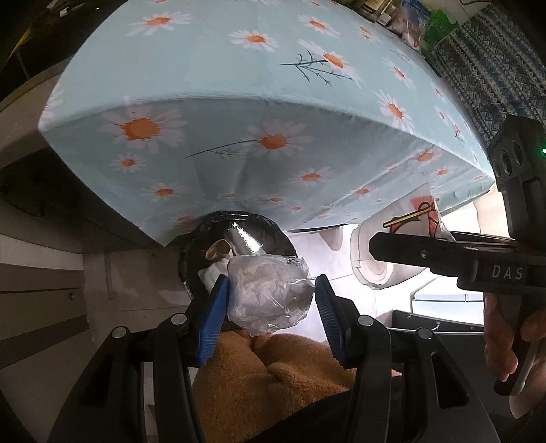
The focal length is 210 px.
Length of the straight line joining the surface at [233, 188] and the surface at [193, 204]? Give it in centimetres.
Around 8.4 cm.

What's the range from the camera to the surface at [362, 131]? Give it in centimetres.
It's roughly 15.5 cm from the lens.

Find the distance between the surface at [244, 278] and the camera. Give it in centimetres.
The depth is 11.2 cm.

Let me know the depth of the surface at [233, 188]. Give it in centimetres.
Close to 27.0 cm.

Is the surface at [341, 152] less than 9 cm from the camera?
No

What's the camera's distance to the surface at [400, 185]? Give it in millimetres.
Roughly 317 mm.

